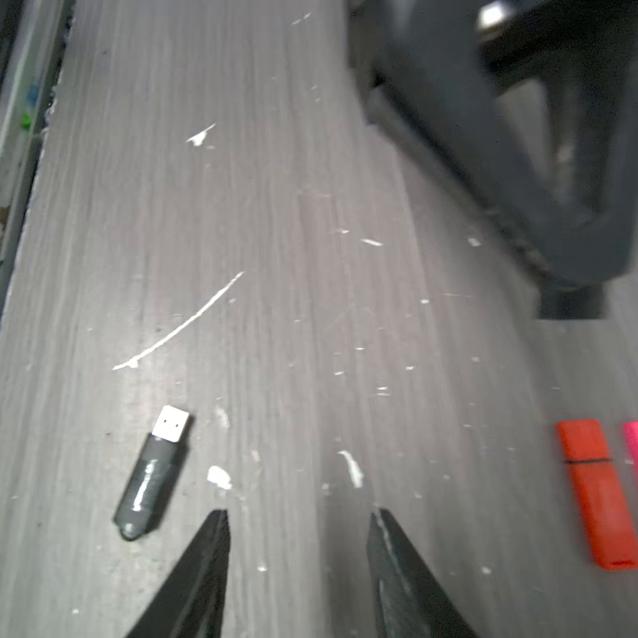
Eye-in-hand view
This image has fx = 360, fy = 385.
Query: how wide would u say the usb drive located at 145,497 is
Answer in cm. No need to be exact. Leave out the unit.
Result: 2
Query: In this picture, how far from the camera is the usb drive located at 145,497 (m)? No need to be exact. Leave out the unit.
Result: 0.15
